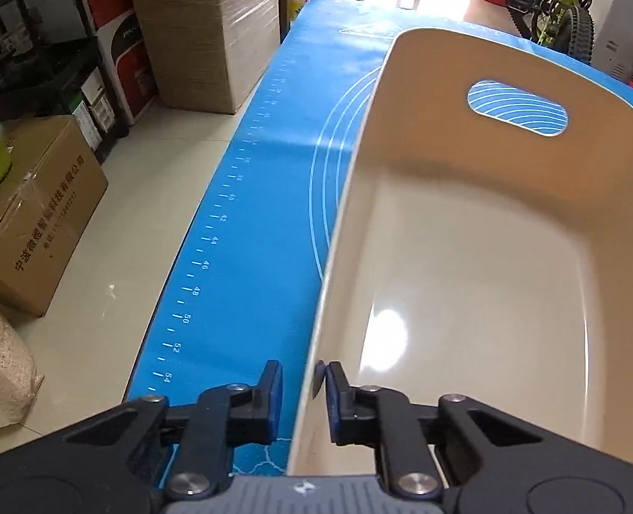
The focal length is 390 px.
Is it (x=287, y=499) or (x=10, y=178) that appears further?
(x=10, y=178)

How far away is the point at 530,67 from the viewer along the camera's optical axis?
21.4cm

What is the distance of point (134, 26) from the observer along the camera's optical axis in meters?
0.80

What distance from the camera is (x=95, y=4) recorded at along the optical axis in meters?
0.66

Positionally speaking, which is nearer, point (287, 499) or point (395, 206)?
point (287, 499)

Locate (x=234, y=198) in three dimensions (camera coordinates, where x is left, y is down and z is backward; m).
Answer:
(0.060, -0.044, -0.282)

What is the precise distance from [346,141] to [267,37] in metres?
0.92

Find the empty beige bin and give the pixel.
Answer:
[341,229]

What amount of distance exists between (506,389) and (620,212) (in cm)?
15.7

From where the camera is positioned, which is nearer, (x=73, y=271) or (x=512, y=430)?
(x=512, y=430)

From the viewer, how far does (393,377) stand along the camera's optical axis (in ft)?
0.70

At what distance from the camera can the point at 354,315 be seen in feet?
0.75

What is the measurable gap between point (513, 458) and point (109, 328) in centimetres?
77.2

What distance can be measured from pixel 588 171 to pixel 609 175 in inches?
0.73

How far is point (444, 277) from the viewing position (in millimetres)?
250

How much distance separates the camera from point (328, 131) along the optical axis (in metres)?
0.32

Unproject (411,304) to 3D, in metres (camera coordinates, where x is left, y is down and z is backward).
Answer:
(-0.060, 0.029, -0.238)

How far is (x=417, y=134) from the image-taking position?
0.27 metres
